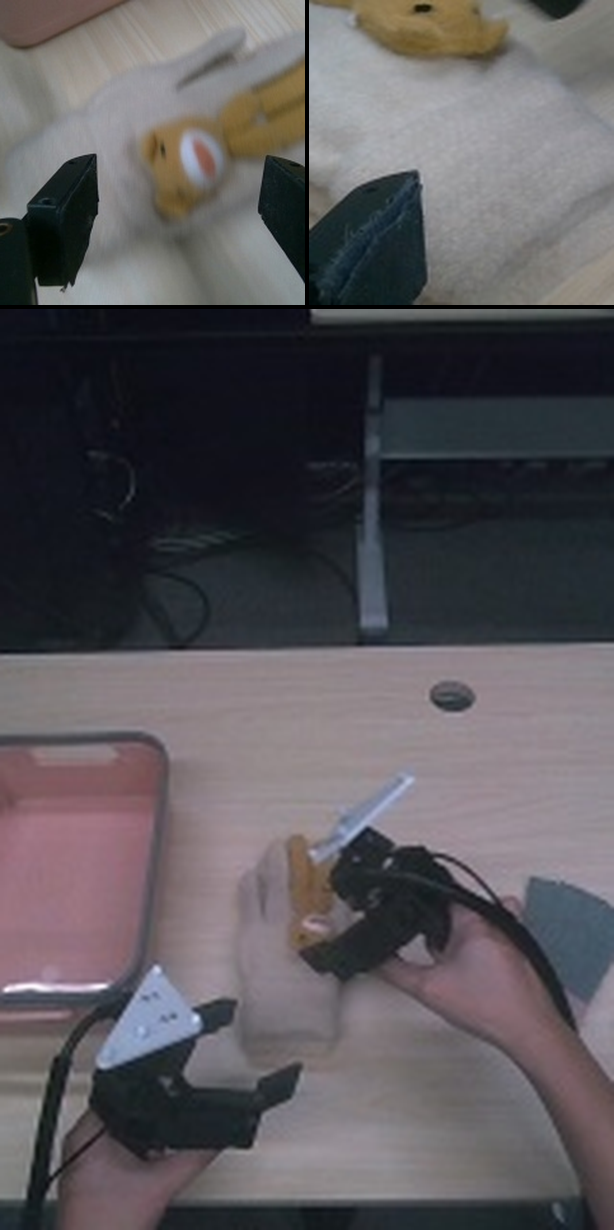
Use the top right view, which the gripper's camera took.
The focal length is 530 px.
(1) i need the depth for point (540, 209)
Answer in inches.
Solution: 5.6 inches
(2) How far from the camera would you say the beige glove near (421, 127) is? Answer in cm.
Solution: 15.5 centimetres
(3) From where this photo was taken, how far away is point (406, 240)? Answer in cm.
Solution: 9.1 centimetres
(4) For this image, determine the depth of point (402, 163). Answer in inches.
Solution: 5.5 inches
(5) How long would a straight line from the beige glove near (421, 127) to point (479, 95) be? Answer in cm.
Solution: 2.2 centimetres
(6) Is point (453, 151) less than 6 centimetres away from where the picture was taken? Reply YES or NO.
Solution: NO
